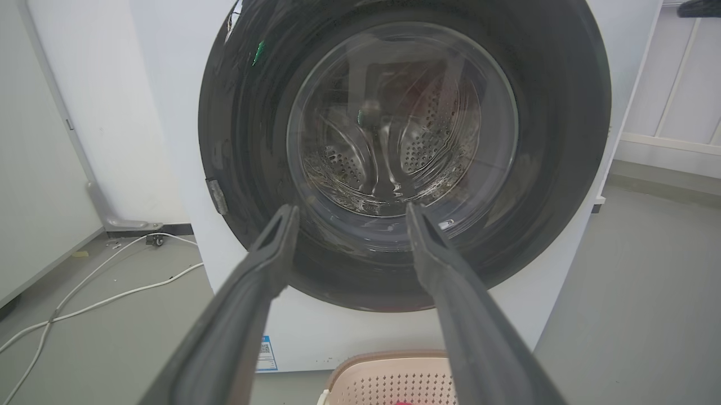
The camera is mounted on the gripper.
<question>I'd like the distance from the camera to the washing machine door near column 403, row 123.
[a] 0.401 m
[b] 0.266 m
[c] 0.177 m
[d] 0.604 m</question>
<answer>a</answer>
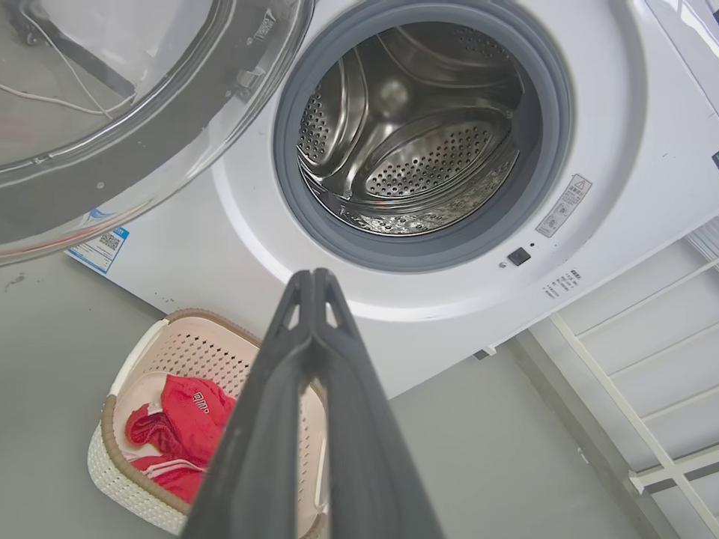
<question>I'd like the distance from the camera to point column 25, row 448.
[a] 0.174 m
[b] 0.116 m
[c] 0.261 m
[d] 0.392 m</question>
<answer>d</answer>
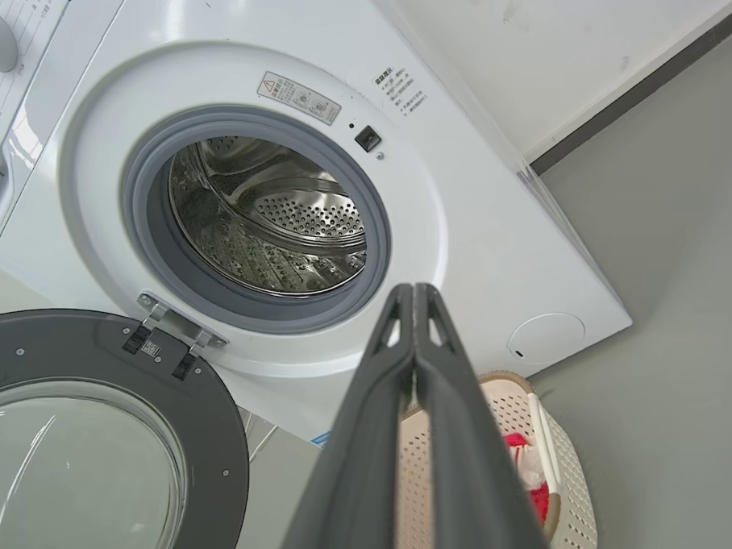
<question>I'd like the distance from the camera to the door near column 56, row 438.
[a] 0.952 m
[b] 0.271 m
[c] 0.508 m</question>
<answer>c</answer>
